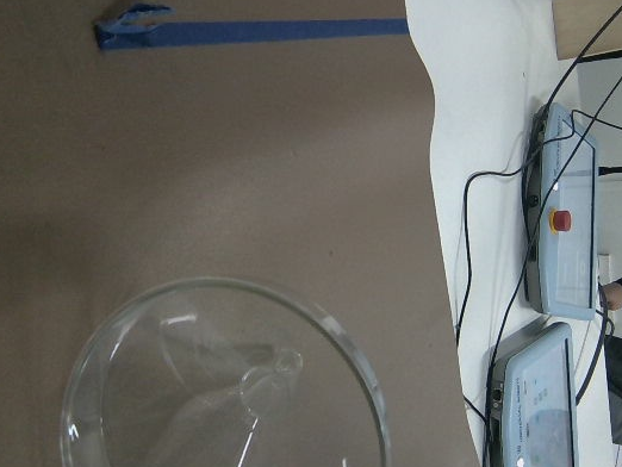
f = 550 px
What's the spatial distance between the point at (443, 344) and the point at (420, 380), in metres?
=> about 0.037 metres
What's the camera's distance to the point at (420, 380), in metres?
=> about 0.376 metres
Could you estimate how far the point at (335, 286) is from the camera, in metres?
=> about 0.312 metres
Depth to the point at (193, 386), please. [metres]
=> about 0.244 metres
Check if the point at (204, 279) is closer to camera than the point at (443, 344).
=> yes
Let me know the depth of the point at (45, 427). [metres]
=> about 0.199 metres
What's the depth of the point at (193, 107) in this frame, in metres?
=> about 0.243 metres
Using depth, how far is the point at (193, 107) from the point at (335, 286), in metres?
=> about 0.128 metres
